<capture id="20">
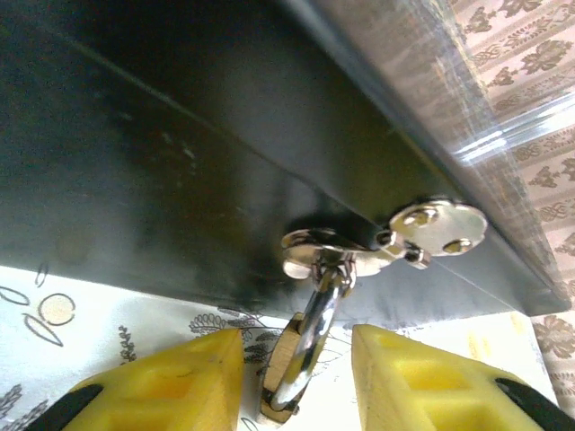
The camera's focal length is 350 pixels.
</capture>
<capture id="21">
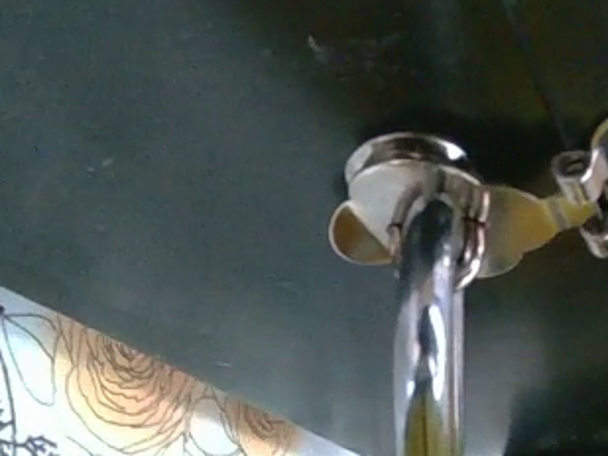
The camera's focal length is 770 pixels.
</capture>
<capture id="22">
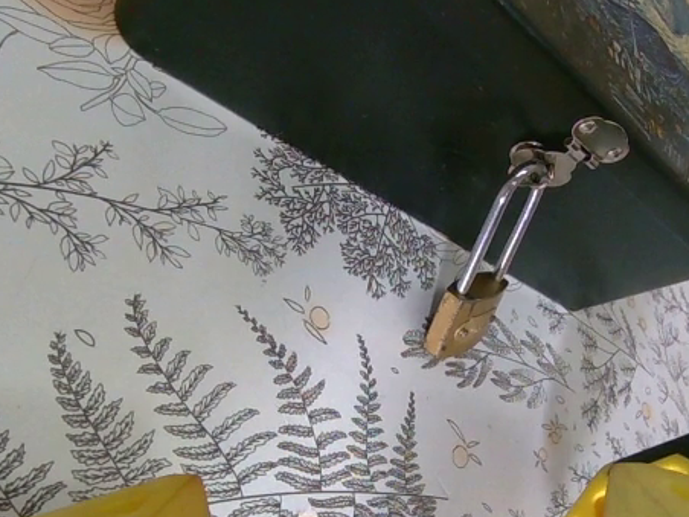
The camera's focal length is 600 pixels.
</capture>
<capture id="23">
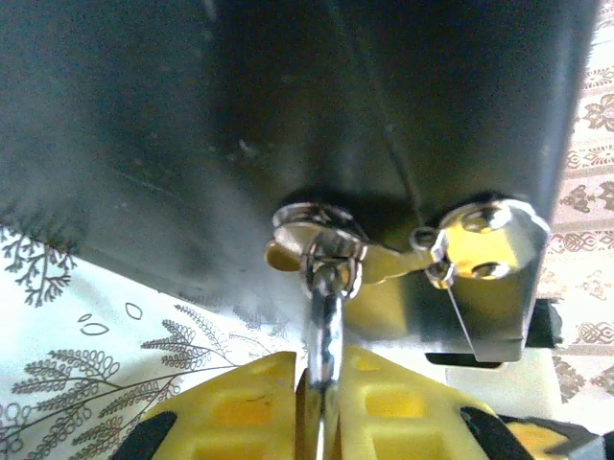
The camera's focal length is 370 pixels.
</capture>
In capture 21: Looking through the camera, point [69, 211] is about 8.4 cm away.
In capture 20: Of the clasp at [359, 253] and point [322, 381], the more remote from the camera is point [322, 381].
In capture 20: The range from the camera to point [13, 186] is 5.5 cm.
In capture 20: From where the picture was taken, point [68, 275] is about 8.3 cm away.
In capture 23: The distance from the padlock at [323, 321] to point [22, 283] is 5.6 cm.
